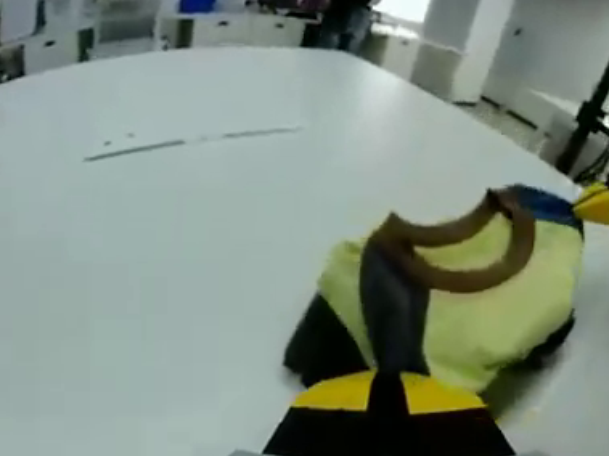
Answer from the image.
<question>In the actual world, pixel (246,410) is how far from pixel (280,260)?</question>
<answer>0.116 metres</answer>
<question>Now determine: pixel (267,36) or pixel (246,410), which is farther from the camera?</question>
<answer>Pixel (267,36)</answer>
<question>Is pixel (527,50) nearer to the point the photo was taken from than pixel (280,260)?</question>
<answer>No</answer>
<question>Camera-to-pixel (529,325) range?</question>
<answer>0.149 metres</answer>
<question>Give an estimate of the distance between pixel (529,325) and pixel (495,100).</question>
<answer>5.122 metres</answer>
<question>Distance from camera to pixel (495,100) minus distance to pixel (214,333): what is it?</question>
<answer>3.937 metres</answer>
